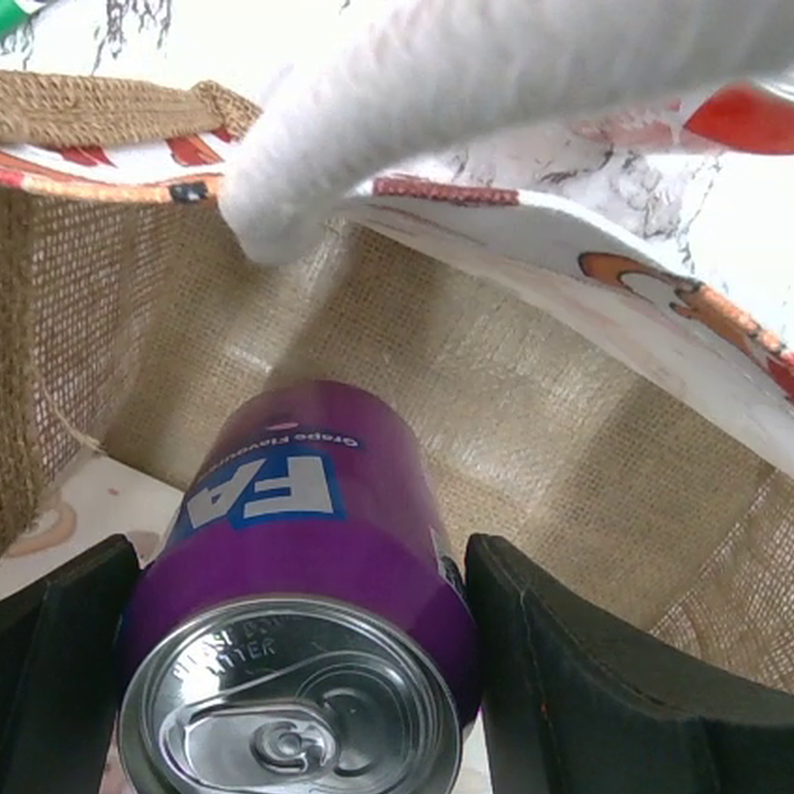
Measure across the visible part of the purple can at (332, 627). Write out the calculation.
Real size ≈ 5.4 cm
Edges: (124, 627), (474, 627)
Size in pixels = 474 − 124 = 350 px
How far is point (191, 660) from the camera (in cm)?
10.3
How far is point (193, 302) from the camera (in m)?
0.240
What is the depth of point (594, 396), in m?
0.240
